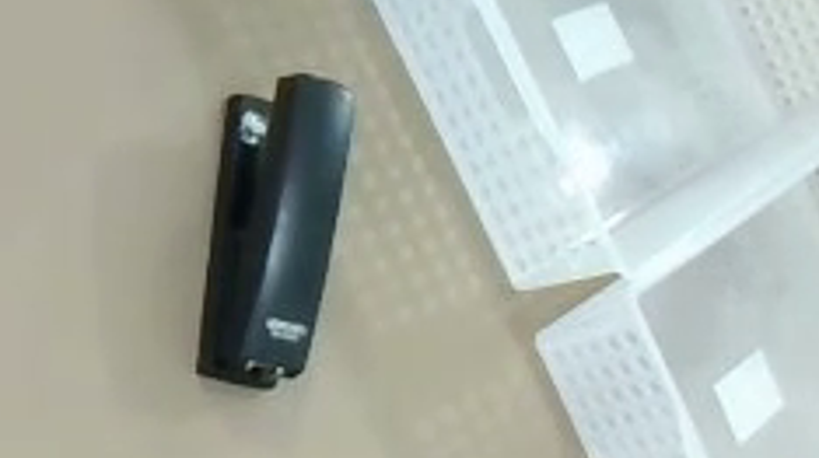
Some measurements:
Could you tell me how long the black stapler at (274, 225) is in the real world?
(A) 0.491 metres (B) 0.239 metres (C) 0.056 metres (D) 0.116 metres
(D) 0.116 metres

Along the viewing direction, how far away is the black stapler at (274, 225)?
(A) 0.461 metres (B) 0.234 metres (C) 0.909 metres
(A) 0.461 metres

